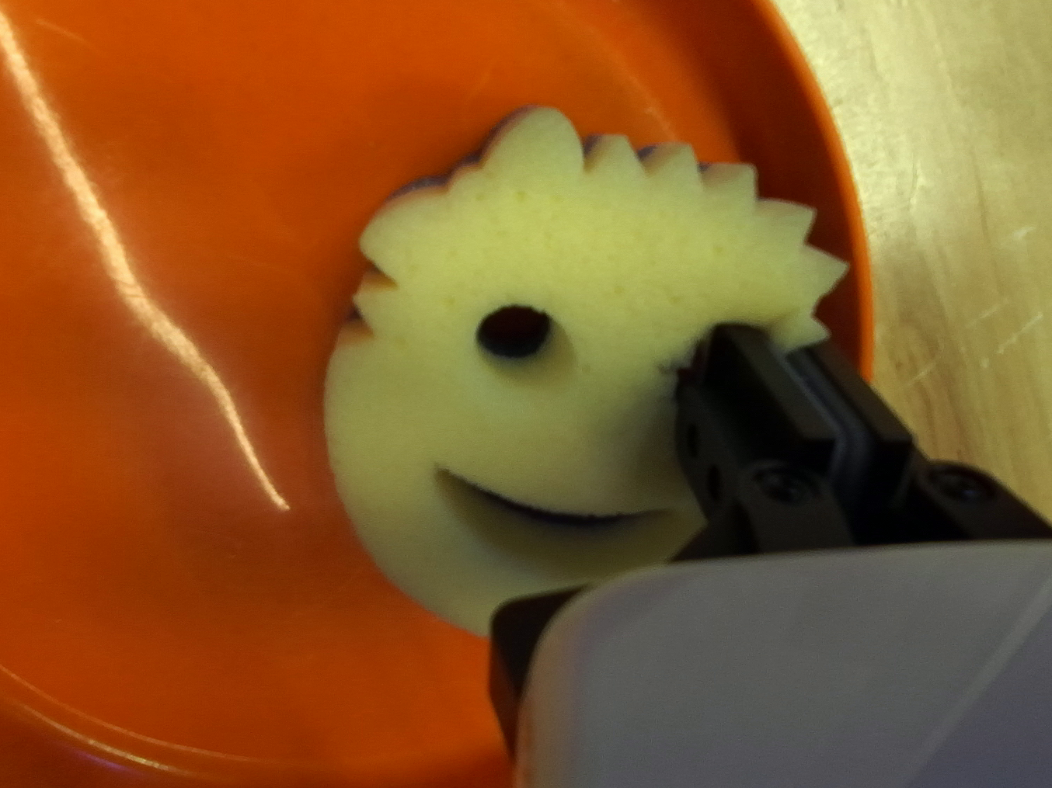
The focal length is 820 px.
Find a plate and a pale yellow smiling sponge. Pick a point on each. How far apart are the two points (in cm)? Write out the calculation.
Plate: pixel (52, 154), depth ≈ 17.4 cm
Pale yellow smiling sponge: pixel (503, 454), depth ≈ 16.0 cm
Offset across the image ≈ 11.3 cm
Depth offset = 17.4 - 16.0 = 1.4 cm
Total distance = √(offset across the image² + depth offset²) = √(11.3² + 1.4²) = 11.4 cm
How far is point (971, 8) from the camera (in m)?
0.17
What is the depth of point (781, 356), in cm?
13.5
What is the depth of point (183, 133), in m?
0.17
